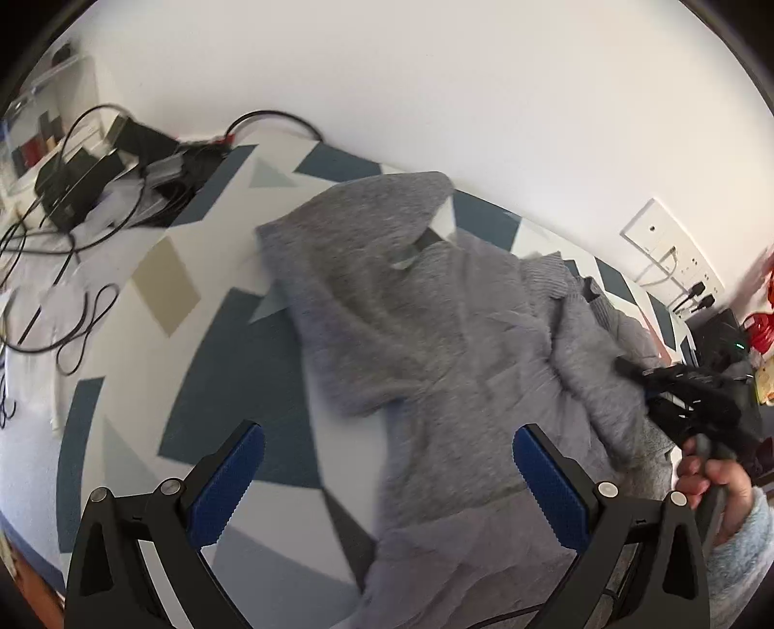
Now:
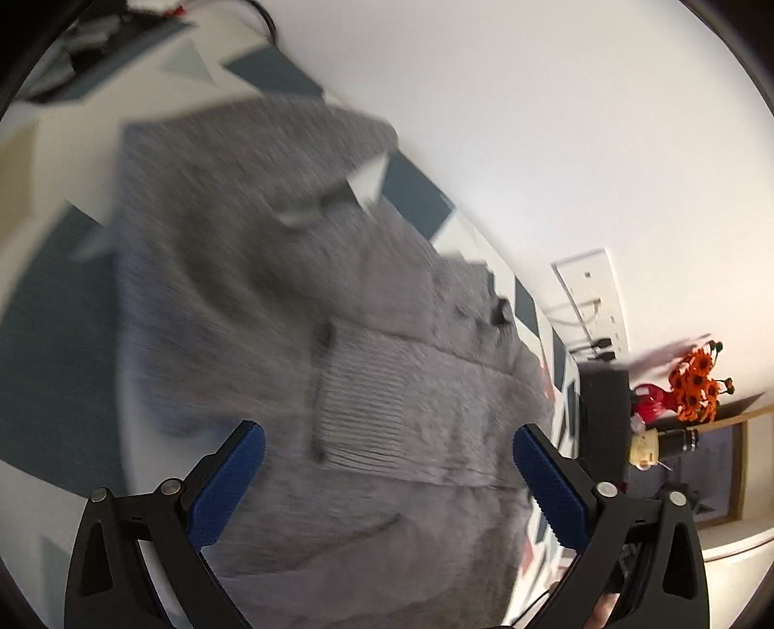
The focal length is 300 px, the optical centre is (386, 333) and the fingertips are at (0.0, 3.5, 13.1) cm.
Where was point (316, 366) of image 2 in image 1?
[452, 355]
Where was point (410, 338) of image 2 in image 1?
[517, 326]
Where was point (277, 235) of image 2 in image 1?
[395, 276]
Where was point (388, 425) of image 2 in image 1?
[518, 392]
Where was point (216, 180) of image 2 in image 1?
[338, 251]
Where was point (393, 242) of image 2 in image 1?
[479, 260]
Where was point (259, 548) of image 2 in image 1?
[426, 506]
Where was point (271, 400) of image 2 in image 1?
[424, 381]
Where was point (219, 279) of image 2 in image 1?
[366, 310]
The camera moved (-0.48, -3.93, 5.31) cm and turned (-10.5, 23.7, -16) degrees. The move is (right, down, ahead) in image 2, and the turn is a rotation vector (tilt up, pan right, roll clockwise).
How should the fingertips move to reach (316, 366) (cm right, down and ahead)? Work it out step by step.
In image 1: (452, 355)
Lens distortion: small
With the camera's turn undone = (452, 355) rotated by (10.5, -23.7, 16) degrees = (327, 300)
Shift in y = 300 - 366 = -66 px
Pixels from centre = 300 - 333 = -33 px
Depth = (focal length * move down - pixels from centre * move ahead) / shift = (300 * (-3.93) - (-33) * 5.31) / (-66) = (-1179 - (-175.23)) / (-66) = -1003.77 / (-66) = 15.2 cm
Right of the camera = (x - centre x) * depth / focal length = (316 - 386) * 15.2 / 300 = -3.5 cm
Down from the camera = (y - centre y) * depth / focal length = (366 - 333) * 15.2 / 300 = 1.7 cm
From the fingertips = (right, down, depth) - fingertips = (-3.5, 1.7, 15.2) - (0.0, 3.5, 13.1) = (-3.5, -1.8, 2.1) cm
Between the fingers? no
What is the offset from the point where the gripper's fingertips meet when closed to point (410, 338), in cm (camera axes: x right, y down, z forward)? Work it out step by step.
In image 1: (517, 326)
Lens distortion: small
With the camera's turn undone = (517, 326) rotated by (10.5, -23.7, 16) degrees = (392, 290)
Shift in y = 290 - 338 = -48 px
Pixels from centre = 290 - 333 = -43 px
Depth = (focal length * move down - pixels from centre * move ahead) / shift = (300 * (-3.93) - (-43) * 5.31) / (-48) = (-1179 - (-228.33)) / (-48) = -950.67 / (-48) = 19.8 cm
Right of the camera = (x - centre x) * depth / focal length = (410 - 386) * 19.8 / 300 = 1.6 cm
Down from the camera = (y - centre y) * depth / focal length = (338 - 333) * 19.8 / 300 = 0.3 cm
From the fingertips = (right, down, depth) - fingertips = (1.6, 0.3, 19.8) - (0.0, 3.5, 13.1) = (1.6, -3.2, 6.7) cm
Between the fingers? no
